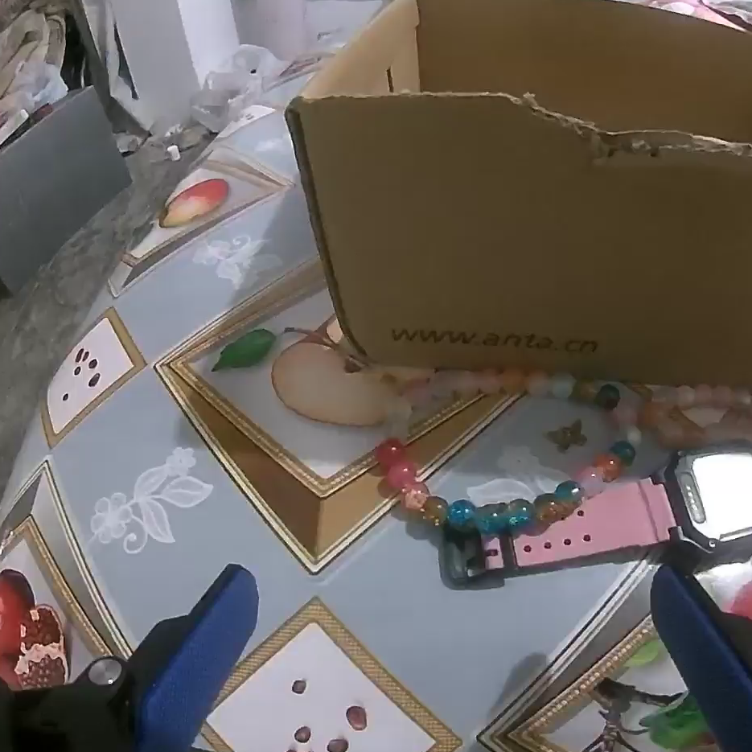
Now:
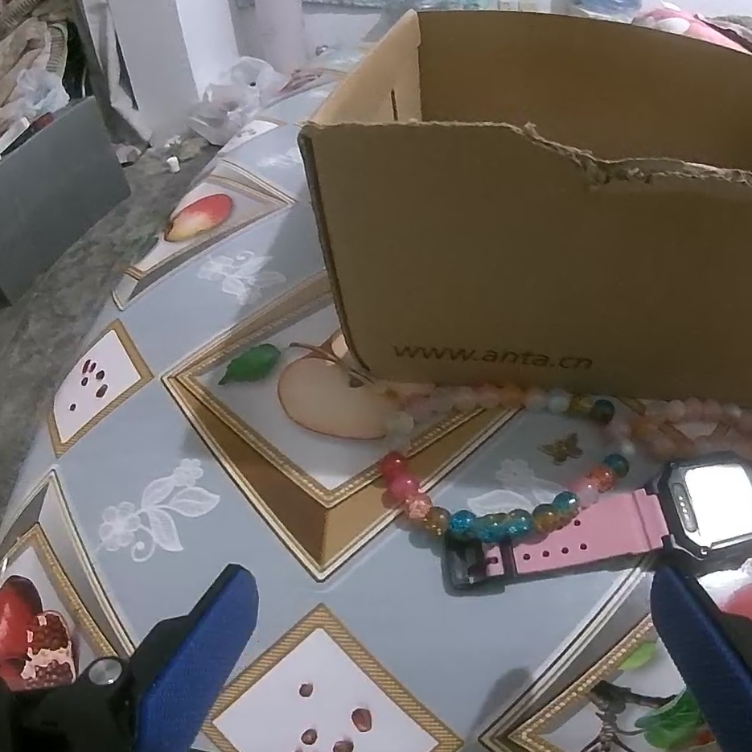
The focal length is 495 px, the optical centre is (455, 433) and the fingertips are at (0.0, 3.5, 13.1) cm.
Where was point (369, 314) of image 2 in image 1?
[364, 295]
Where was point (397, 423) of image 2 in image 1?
[395, 409]
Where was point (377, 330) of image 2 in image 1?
[373, 312]
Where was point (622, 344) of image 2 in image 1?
[630, 326]
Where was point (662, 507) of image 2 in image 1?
[669, 498]
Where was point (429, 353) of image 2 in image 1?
[427, 336]
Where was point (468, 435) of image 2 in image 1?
[468, 422]
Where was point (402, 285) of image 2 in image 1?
[400, 262]
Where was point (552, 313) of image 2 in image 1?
[557, 292]
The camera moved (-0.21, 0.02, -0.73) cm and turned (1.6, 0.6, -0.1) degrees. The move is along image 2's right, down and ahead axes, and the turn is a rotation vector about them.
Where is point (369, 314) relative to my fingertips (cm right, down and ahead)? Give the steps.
Same point in image 1: (364, 295)
Lens distortion: small
Corrected for the turn = (364, 295) rotated by (-1.6, -0.6, 0.1) degrees = (360, 309)
Parallax in x = 360 - 369 = -9 px, too small to triangulate
Estimated depth ≈ 17.5 cm
Right of the camera ≈ -3.1 cm
Down from the camera ≈ -4.4 cm
From the fingertips = (right, down, depth) - fingertips = (-3.1, -4.4, 17.5) - (0.0, 3.5, 13.1) = (-3.1, -7.9, 4.4) cm
Between the fingers? no
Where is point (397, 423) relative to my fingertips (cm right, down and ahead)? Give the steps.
Same point in image 1: (395, 409)
Lens distortion: small
Corrected for the turn = (395, 409) rotated by (-1.6, -0.6, 0.1) degrees = (390, 423)
Parallax in x = 390 - 397 = -7 px, too small to triangulate
Estimated depth ≈ 19.8 cm
Right of the camera = (x - centre x) · depth / focal length = (397 - 455) · 19.8 / 495 = -2.3 cm
Down from the camera = (y - centre y) · depth / focal length = (423 - 433) · 19.8 / 495 = -0.4 cm
From the fingertips = (right, down, depth) - fingertips = (-2.3, -0.4, 19.8) - (0.0, 3.5, 13.1) = (-2.3, -3.9, 6.7) cm
Between the fingers? no
